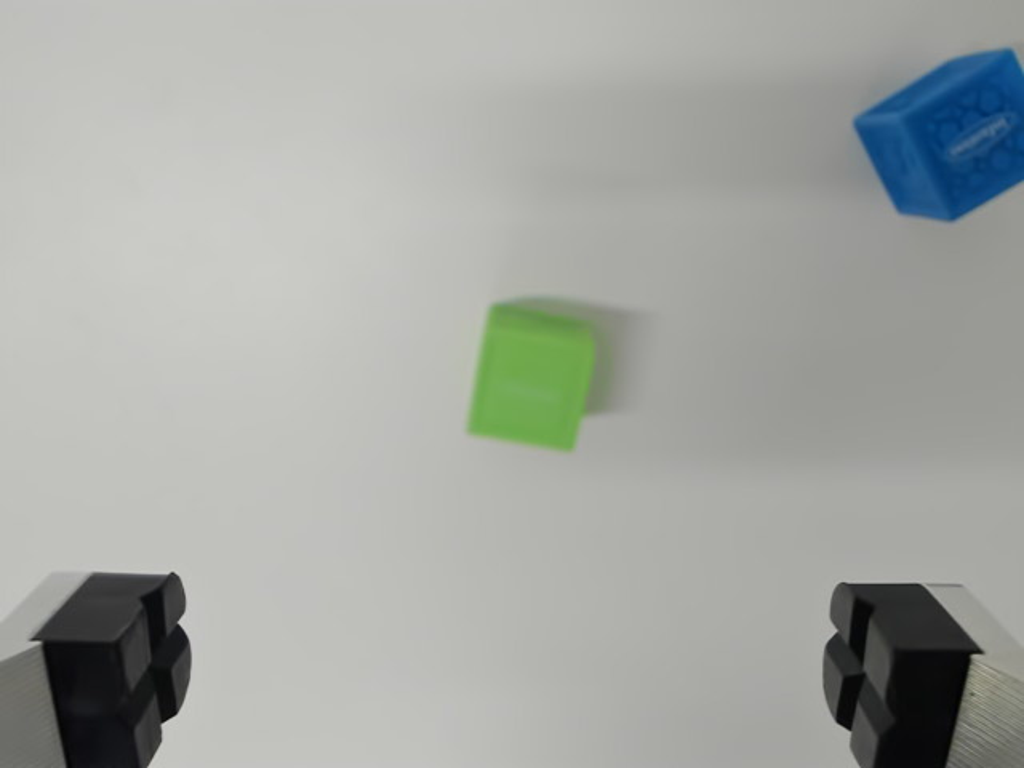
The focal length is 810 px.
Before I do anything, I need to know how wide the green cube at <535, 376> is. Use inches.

2.1 inches

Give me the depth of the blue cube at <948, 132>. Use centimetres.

34.8 centimetres

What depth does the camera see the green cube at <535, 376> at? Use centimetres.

38.1 centimetres

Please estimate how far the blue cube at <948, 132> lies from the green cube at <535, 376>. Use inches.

8.1 inches

